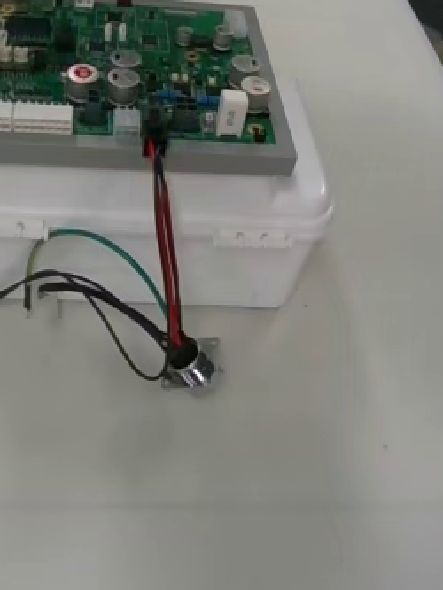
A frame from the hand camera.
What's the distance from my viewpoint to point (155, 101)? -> 40.0 centimetres.
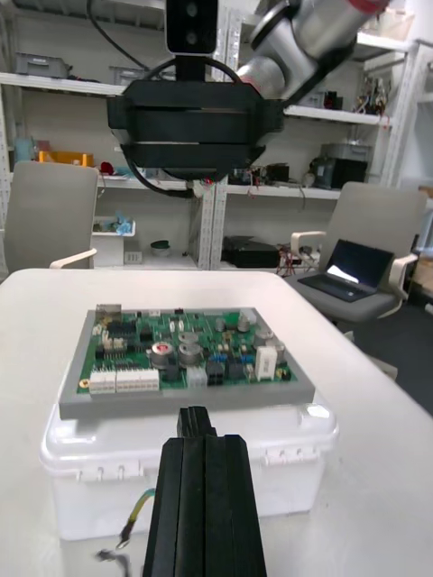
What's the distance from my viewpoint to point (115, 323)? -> 35.5 centimetres.
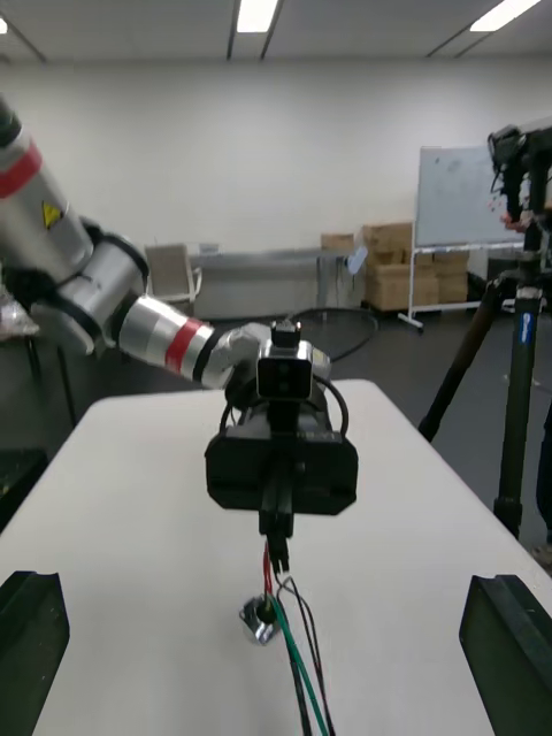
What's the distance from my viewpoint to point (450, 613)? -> 49.0 centimetres.
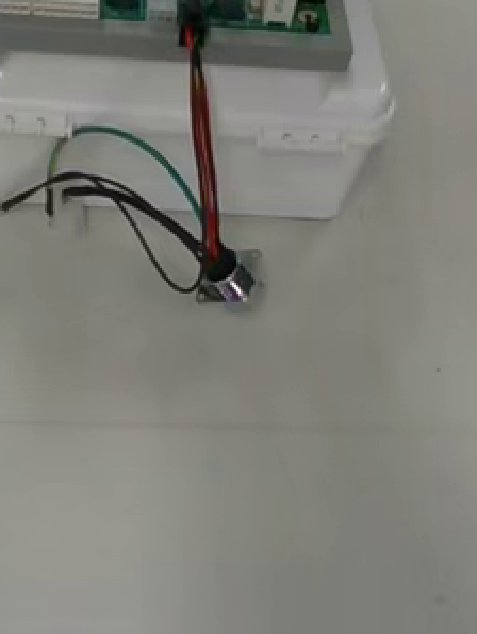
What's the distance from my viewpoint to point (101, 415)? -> 44.4 centimetres.
